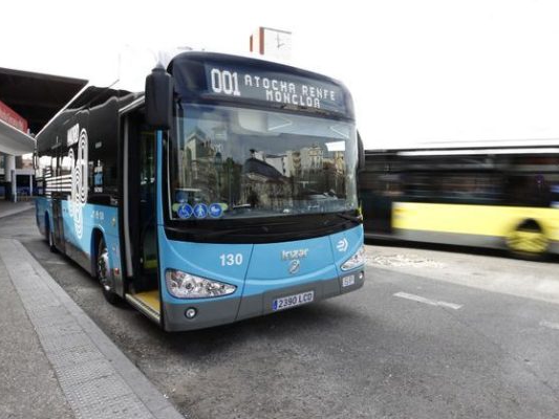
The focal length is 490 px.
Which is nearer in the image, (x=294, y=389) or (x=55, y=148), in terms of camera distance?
(x=294, y=389)

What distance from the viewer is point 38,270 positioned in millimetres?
8864

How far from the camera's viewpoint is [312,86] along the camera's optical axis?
521cm

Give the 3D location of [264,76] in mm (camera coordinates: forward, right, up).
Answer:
(4893, -139, 1317)

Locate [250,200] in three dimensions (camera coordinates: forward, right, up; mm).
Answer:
(4744, -274, 86)

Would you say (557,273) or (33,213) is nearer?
(557,273)

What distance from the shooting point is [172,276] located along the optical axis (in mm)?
4448

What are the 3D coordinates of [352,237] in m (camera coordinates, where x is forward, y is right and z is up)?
(5.57, 0.85, -0.32)

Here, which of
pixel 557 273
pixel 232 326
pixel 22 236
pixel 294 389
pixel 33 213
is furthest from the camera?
pixel 33 213

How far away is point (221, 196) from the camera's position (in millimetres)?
4613

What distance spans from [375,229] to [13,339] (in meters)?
9.47

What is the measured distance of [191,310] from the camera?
14.5 ft

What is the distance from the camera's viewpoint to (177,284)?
4433 millimetres

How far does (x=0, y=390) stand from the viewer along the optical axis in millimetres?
3909

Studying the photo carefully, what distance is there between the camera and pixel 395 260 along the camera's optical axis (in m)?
10.3

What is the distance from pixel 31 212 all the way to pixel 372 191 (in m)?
20.8

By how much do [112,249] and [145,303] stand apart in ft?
3.73

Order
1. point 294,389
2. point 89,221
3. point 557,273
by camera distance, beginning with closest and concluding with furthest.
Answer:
point 294,389 < point 89,221 < point 557,273

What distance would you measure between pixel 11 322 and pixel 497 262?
8.81 metres

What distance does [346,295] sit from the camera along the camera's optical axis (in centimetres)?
694

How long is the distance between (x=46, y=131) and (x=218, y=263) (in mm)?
8076

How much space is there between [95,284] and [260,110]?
4763mm

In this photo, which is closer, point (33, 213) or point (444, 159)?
point (444, 159)
